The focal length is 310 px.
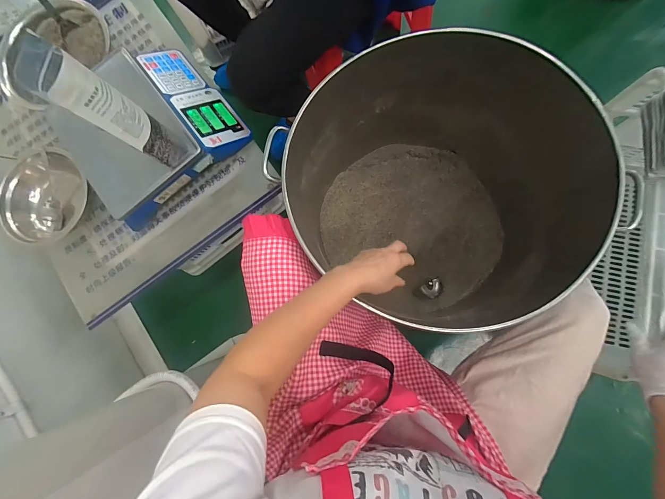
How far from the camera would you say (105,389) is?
37.08 inches

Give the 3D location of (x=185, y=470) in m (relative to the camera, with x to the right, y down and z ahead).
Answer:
(-0.105, 0.158, 0.218)

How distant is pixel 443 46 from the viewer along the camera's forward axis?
0.683 meters

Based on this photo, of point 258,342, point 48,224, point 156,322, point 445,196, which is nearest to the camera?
point 258,342

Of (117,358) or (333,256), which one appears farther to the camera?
(117,358)

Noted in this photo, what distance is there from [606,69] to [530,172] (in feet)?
2.765

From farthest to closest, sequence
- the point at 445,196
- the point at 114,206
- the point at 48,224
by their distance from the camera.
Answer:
the point at 445,196 > the point at 48,224 > the point at 114,206

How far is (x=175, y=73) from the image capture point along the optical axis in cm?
67.9

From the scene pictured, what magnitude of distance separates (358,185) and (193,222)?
1.592 feet

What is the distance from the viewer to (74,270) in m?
0.714

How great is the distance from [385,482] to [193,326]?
950mm

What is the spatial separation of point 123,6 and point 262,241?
81.4 centimetres

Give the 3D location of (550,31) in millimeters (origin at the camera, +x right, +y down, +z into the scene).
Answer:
(851, -855, 1195)

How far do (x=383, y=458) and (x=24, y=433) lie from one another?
75.9 centimetres

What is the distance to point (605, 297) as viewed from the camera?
2.872 ft

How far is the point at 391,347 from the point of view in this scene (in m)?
0.599

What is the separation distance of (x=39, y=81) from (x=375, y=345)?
0.652 m

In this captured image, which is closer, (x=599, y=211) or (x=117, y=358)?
(x=599, y=211)

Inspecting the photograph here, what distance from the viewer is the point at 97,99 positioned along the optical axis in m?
0.435

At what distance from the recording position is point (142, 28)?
0.784 meters

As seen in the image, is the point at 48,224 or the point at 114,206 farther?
the point at 48,224

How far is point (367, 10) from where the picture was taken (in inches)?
23.99

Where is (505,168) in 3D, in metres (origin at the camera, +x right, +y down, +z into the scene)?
(0.437, -0.206, 0.771)
